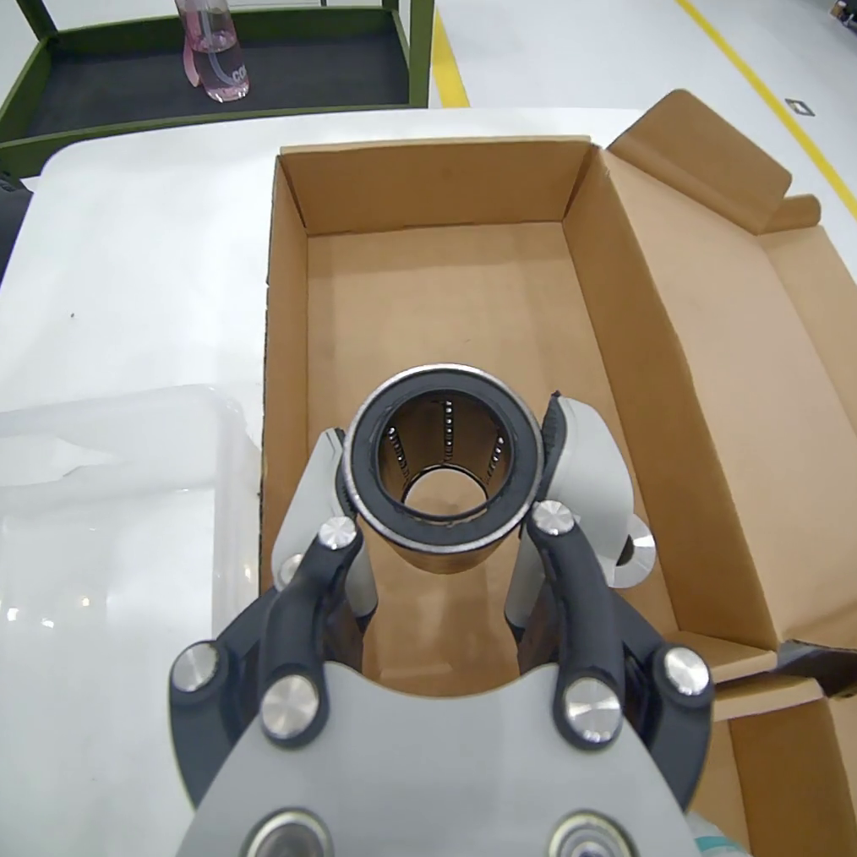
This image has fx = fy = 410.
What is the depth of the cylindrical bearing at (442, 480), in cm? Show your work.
Actual size ≈ 5.1 cm
Opposite edges: (442, 363), (442, 555)
Size in the image = 555 - 363 = 192 px
Distance = focal length * actual size / size in the image = 410 * 5.1 / 192 = 10.9 cm
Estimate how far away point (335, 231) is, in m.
0.305
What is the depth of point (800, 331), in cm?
31.6
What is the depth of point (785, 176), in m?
0.308
